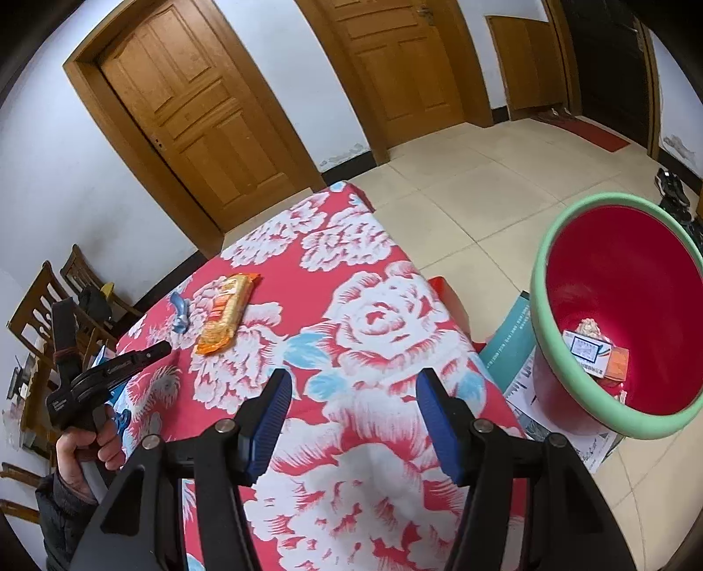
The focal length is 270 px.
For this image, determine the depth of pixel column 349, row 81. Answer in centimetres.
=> About 114.7 centimetres from the camera.
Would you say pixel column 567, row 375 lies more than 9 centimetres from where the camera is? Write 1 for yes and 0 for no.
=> 1
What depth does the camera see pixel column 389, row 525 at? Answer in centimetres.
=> 11.2 centimetres from the camera.
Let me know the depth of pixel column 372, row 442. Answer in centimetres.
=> Pixel column 372, row 442 sits about 14.7 centimetres away.
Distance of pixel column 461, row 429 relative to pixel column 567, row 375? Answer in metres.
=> About 0.137 metres apart.
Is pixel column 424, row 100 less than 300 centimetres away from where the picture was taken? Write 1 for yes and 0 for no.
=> 1
